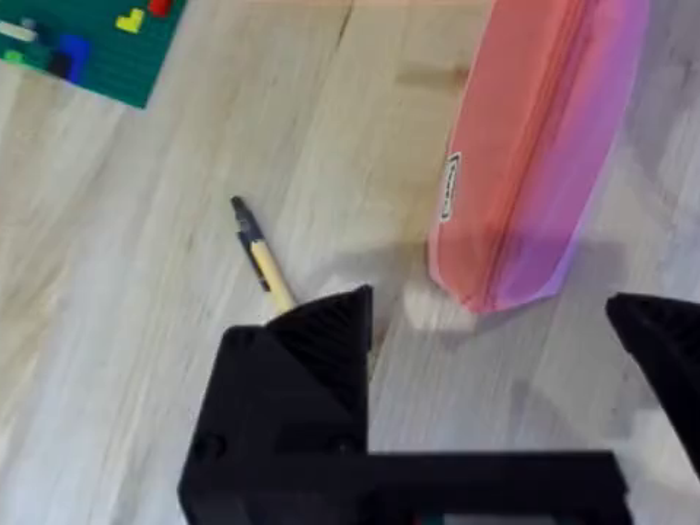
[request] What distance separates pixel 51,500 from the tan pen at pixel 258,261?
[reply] From pixel 51,500 to the tan pen at pixel 258,261 it is 219 millimetres.
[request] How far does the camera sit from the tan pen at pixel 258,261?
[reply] The tan pen at pixel 258,261 sits 344 millimetres from the camera.
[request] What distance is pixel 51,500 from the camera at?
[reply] The estimated depth of pixel 51,500 from the camera is 368 millimetres.
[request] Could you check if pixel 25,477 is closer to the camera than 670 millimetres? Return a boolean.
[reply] true
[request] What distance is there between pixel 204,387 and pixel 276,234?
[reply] Going straight from pixel 204,387 to pixel 276,234 covers 111 millimetres.
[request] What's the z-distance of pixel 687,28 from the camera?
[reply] From where the picture was taken, pixel 687,28 is about 307 millimetres away.
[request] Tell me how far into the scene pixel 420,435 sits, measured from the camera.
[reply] From the lens, pixel 420,435 is about 319 millimetres away.
